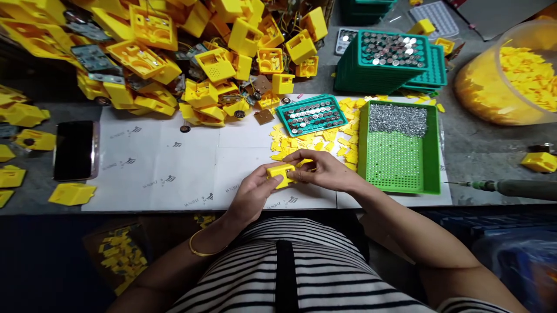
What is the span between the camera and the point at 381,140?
0.30 metres

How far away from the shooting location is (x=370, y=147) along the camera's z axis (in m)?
0.30

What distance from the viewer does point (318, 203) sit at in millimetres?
291

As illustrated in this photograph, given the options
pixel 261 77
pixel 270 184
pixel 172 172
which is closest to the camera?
pixel 270 184

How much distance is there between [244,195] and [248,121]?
0.698 feet

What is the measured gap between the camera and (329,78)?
0.33 metres

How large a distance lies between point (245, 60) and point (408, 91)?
0.38 m

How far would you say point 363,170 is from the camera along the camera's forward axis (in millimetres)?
273

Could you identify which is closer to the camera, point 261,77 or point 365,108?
point 261,77

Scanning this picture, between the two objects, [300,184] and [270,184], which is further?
[300,184]

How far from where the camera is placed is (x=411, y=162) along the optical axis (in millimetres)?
301

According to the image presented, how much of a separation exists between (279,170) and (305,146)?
0.11 metres

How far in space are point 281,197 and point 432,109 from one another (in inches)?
15.77

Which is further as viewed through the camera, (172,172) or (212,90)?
(172,172)

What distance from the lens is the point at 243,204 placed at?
0.621ft

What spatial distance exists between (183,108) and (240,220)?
0.28 meters

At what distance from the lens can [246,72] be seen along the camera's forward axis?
239 mm

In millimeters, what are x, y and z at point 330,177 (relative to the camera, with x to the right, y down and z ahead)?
(66, 38, 191)

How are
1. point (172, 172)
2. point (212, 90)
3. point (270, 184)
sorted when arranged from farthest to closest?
1. point (172, 172)
2. point (212, 90)
3. point (270, 184)

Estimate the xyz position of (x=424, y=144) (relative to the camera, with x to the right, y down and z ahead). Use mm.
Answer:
(309, -34, 304)

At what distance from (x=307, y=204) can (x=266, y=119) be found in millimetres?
252

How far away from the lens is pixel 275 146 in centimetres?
30.1

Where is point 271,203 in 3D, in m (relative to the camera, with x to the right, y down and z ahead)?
(-0.022, 0.127, 0.289)
